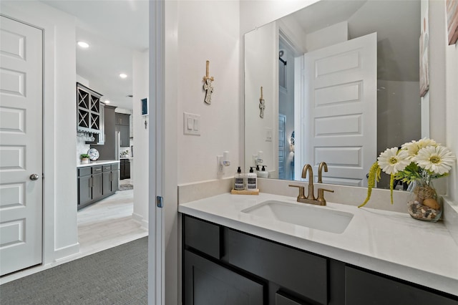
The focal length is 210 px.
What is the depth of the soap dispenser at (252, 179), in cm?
143.7
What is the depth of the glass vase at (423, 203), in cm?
84.1
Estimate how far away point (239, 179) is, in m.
1.454
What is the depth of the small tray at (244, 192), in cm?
141.7
